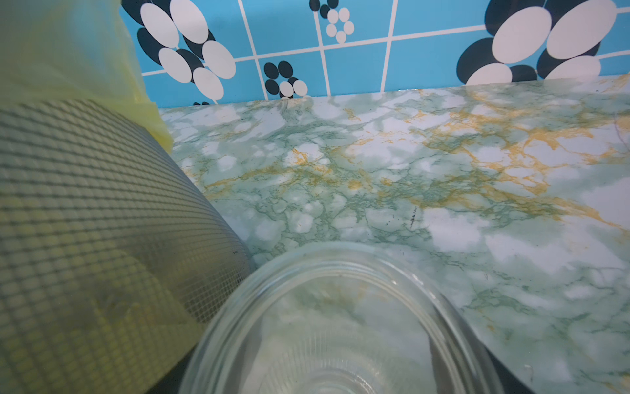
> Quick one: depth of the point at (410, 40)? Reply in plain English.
Relative to the camera, the point at (410, 40) sits at a depth of 29.7 cm.
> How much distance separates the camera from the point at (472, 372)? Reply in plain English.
From the viewpoint of this photo, the point at (472, 372) is 6.2 cm away.
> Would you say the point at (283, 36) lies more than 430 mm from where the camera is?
no
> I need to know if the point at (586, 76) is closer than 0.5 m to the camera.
yes
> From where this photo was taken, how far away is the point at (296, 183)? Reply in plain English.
The z-distance from the camera to the point at (296, 183) is 27.0 cm.
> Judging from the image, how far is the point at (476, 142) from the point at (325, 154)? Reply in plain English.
Between the point at (476, 142) and the point at (325, 154), the distance is 18.0 cm.
